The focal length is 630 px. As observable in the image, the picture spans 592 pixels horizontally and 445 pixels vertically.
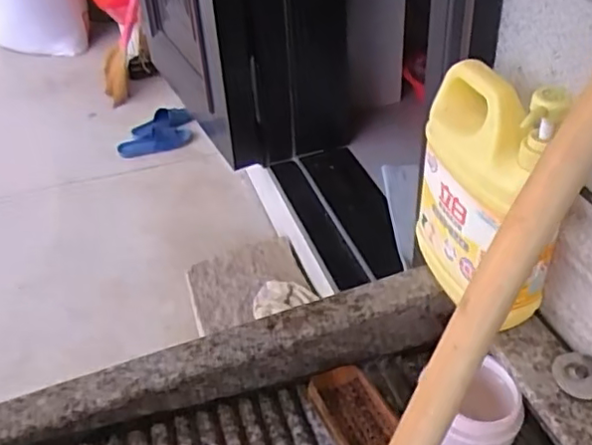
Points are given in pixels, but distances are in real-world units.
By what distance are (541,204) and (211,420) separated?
0.43 m

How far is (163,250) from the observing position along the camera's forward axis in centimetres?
178.9

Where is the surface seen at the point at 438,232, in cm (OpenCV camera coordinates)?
(13.6, 1.0, 59.3)

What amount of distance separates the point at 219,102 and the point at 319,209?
855 mm

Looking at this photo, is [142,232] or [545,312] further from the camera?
[142,232]

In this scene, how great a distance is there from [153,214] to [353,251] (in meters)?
0.71

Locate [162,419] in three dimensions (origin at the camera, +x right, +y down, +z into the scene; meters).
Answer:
(-0.118, 0.176, 0.604)

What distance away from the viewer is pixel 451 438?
0.54 m

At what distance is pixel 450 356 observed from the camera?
1.011 ft

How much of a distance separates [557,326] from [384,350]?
0.18 m

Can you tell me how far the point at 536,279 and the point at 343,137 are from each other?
156.9cm

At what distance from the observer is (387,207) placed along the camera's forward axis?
61.23 inches

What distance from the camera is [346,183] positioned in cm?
157.2

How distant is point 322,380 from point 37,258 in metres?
1.38

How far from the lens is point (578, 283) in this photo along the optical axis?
52.2 centimetres

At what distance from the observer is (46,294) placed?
168.5cm

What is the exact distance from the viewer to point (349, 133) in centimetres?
205.5

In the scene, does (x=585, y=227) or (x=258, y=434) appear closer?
(x=585, y=227)

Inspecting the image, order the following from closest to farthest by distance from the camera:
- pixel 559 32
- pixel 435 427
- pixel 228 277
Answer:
pixel 435 427 → pixel 559 32 → pixel 228 277

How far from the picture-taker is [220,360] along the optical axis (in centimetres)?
58.2

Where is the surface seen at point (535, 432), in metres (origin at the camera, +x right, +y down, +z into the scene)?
(0.237, 0.207, 0.619)

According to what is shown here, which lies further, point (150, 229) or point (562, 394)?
point (150, 229)

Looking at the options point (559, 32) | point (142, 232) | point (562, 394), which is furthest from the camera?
point (142, 232)
